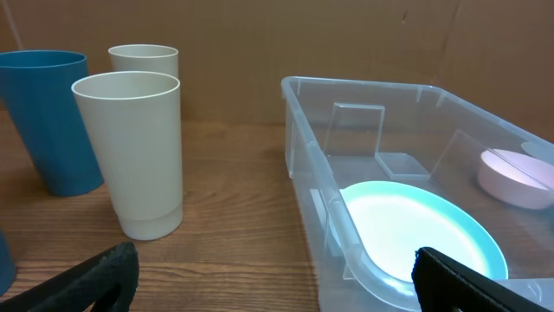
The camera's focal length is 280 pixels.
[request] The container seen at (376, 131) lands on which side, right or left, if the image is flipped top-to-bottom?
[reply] Right.
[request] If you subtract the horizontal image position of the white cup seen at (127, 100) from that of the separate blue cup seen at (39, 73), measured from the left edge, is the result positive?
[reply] No.
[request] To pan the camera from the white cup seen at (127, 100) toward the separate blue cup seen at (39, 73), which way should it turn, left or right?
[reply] Left.
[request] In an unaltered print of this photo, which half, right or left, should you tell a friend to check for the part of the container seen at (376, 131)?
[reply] Right.
